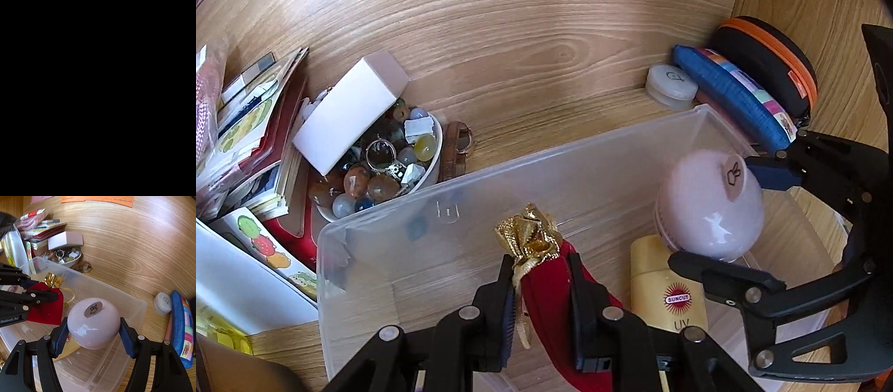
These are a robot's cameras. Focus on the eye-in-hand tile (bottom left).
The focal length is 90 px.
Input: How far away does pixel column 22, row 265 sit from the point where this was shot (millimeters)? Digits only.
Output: 234
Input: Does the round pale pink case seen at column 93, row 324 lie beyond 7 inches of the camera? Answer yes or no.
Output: No.
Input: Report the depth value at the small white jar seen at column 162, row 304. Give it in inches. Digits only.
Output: 8.1
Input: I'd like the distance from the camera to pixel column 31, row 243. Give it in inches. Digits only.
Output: 7.1
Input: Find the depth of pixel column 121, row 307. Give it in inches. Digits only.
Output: 6.2
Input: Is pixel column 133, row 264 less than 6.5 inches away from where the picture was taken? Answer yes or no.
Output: No.
